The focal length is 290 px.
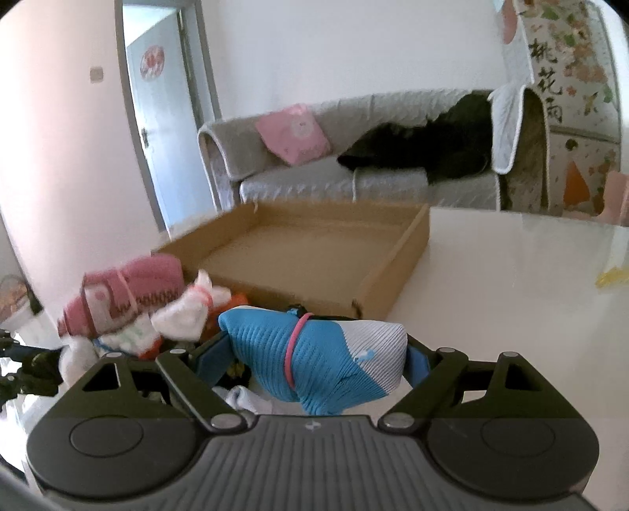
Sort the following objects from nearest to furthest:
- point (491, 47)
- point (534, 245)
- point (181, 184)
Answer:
point (534, 245) → point (491, 47) → point (181, 184)

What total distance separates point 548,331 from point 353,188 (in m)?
1.040

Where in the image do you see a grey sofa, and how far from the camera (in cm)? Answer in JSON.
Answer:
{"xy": [393, 183], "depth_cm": 107.4}

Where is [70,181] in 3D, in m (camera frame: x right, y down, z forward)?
(-1.244, -0.440, 1.062)

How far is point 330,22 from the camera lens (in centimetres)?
136.2

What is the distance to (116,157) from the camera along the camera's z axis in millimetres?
1279

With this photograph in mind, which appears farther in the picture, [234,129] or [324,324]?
[234,129]

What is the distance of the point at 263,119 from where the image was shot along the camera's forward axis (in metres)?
1.525

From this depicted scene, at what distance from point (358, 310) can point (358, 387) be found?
0.104m

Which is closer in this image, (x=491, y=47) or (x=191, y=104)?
(x=491, y=47)

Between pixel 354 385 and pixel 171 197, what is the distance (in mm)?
2705

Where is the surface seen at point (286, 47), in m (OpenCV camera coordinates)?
(-0.178, -1.473, 1.547)

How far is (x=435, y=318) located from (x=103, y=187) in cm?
167.0

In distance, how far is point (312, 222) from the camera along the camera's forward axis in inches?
19.41

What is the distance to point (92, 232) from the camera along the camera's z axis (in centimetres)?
122.4

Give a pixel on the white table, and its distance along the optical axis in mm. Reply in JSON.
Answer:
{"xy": [511, 298], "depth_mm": 245}

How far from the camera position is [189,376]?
0.075 meters

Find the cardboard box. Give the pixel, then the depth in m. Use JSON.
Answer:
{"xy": [397, 275], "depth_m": 0.272}

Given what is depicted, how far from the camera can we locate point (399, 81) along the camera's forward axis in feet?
4.655

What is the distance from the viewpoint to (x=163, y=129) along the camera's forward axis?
2.044m
